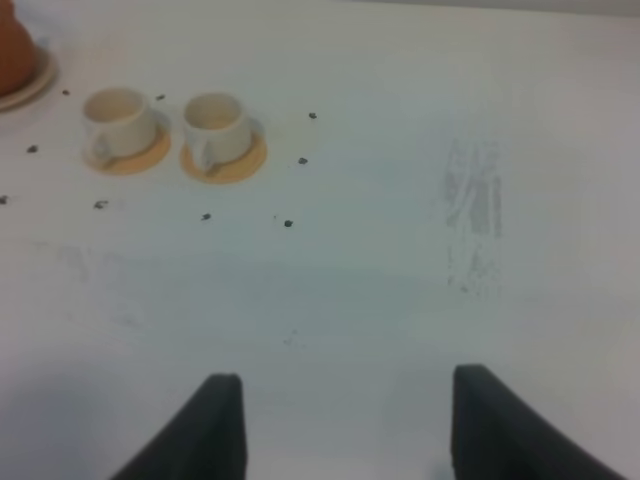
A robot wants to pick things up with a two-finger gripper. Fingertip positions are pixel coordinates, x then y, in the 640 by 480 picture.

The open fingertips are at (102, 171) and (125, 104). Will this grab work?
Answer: Yes

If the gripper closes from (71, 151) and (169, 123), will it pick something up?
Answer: Yes

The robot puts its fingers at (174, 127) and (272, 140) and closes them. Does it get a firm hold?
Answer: Yes

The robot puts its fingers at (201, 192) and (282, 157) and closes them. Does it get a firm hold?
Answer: No

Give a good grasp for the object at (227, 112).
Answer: [[174, 148], [264, 133]]

